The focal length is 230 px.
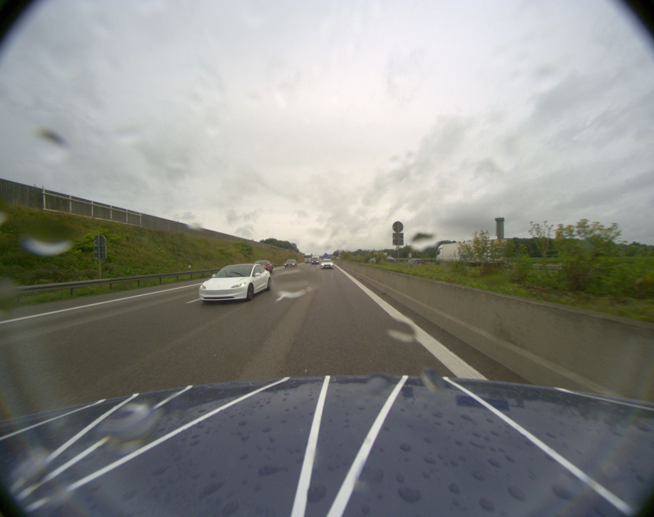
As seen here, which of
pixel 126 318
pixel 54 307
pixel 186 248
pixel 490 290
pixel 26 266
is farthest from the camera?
pixel 186 248

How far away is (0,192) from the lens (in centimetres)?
1773

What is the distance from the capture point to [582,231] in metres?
3.97

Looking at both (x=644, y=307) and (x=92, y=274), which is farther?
(x=92, y=274)

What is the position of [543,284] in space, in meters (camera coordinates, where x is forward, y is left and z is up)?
(5.42, -5.08, -0.54)

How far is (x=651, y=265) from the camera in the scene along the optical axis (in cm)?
335

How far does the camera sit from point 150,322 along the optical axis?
261 inches

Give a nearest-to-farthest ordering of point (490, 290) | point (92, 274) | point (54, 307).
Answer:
1. point (490, 290)
2. point (54, 307)
3. point (92, 274)

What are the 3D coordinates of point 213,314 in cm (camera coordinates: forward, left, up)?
(733, 368, -171)

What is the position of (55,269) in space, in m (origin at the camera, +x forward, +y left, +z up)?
(14.36, 17.08, -0.55)

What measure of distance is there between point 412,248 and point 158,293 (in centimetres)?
6322

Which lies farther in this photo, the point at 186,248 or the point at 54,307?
the point at 186,248

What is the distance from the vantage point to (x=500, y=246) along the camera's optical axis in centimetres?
577

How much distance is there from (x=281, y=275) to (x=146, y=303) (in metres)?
14.6

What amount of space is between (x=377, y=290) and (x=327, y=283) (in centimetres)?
479

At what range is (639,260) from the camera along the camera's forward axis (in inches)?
143

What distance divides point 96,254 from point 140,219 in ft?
49.8

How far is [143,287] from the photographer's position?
51.8ft

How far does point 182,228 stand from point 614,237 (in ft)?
155

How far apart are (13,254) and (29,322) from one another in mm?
10870

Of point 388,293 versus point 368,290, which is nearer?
point 388,293

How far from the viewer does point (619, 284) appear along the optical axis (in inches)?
153

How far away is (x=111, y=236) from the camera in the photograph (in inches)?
837
